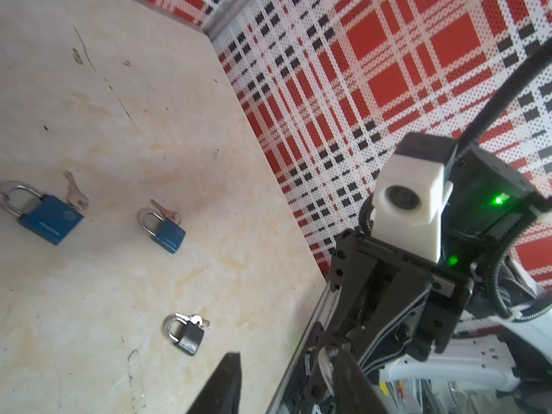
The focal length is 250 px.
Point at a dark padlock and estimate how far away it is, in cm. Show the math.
Pixel: (188, 340)
Edge pixels: (167, 326), (200, 342)
Size in the image = sqrt((200 - 167)^2 + (342 - 326)^2) = 37 px
Physical size: about 4.7 cm
Distance from the camera = focal length * physical size / size in the image = 250 * 4.7 / 37 = 31.8 cm
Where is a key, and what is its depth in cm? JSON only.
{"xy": [78, 200], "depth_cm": 28.4}
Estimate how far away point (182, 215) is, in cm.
39.6
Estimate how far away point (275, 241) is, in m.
0.582
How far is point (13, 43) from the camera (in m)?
0.288
